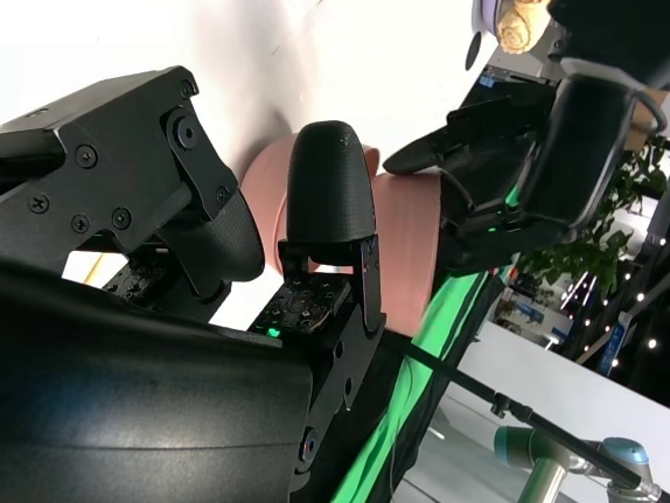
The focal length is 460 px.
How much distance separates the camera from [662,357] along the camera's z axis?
15.126 feet

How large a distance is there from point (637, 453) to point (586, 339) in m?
3.940

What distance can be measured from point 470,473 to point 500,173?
165.8cm

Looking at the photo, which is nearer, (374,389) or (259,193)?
(259,193)

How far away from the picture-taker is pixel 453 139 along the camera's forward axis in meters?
0.309

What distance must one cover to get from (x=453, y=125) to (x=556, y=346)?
5288 millimetres

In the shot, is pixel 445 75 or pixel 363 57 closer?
pixel 363 57

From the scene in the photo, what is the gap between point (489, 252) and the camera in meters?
0.301

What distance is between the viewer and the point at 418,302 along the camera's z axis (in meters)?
0.321

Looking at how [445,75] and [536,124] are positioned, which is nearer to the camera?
[536,124]

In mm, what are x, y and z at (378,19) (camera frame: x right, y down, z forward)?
(43, -231, 458)

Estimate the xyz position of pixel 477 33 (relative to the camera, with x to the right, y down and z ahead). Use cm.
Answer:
(21.6, -33.1, 70.0)

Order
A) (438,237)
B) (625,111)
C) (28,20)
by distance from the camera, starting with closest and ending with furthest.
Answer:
(28,20), (625,111), (438,237)

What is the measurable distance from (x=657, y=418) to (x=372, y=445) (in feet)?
4.489

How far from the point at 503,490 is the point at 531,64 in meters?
1.593

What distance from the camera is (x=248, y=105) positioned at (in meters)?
0.333

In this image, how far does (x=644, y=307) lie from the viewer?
4.630 m

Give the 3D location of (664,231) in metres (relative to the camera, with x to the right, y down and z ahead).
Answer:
(3.160, -0.190, 4.450)

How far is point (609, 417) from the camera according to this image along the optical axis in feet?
5.664

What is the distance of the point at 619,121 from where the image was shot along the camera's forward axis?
0.854 feet

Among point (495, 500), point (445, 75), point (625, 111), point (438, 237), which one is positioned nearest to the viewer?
point (625, 111)

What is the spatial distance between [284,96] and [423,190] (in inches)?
5.53

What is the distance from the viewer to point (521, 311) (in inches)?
195.52
